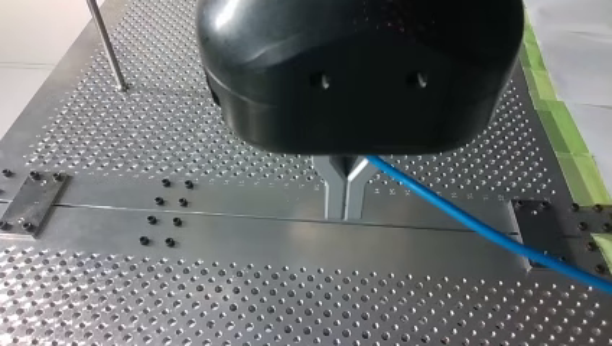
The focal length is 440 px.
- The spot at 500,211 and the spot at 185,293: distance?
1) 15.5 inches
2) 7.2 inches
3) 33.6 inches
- 1
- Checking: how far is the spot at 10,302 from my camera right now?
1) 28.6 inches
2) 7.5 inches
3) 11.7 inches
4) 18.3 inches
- 4
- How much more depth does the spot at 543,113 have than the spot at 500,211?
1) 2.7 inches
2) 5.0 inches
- 2
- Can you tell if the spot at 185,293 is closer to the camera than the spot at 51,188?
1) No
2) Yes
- 2
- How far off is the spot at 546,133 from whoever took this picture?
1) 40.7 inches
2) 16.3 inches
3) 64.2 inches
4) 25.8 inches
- 4
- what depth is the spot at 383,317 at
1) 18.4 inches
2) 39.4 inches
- 1
